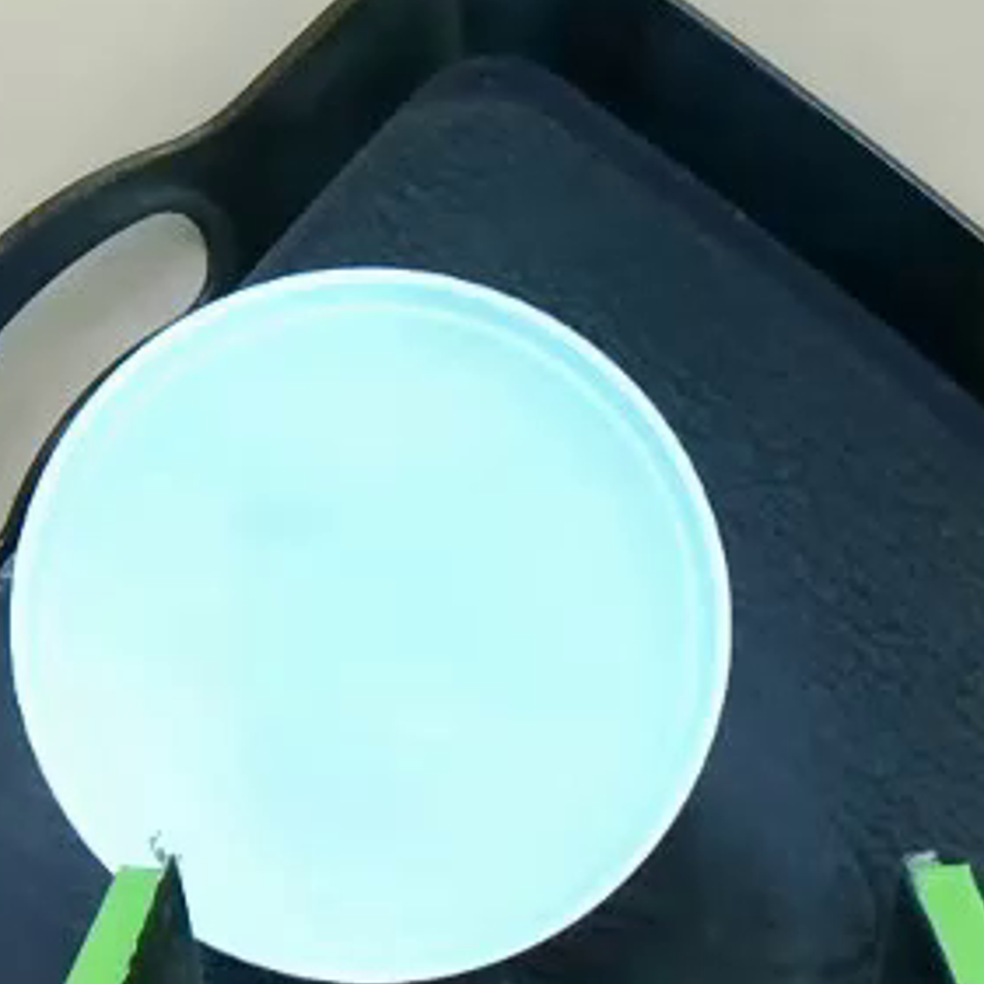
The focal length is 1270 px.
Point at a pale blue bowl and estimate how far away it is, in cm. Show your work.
Pixel: (372, 614)
Edges: (84, 408), (659, 838)
Size in pixels = √((659 - 84)² + (838 - 408)²) = 718 px
True size ≈ 11.2 cm
Depth = focal length · true size / size in pixels = 1270 · 11.2 / 718 = 19.8 cm
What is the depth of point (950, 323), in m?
0.27
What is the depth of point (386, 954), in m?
0.18
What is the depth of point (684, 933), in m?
0.24
